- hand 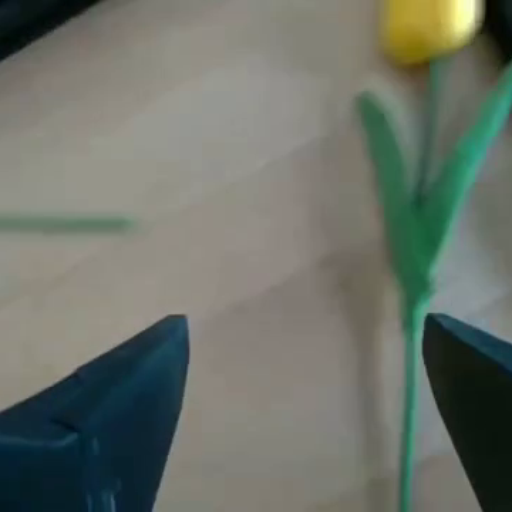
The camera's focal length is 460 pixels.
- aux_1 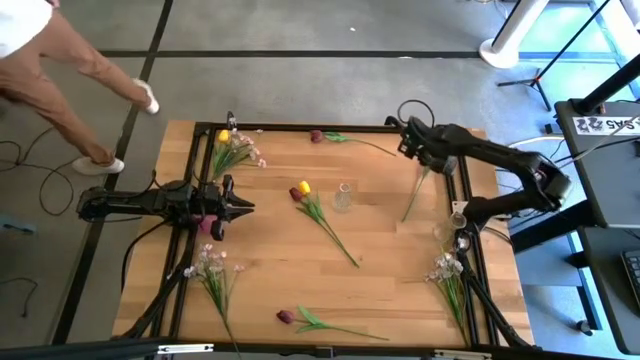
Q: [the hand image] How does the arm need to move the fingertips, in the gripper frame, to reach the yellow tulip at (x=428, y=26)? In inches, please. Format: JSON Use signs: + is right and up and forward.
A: {"right_in": 2.1, "up_in": 3.0, "forward_in": 4.3}
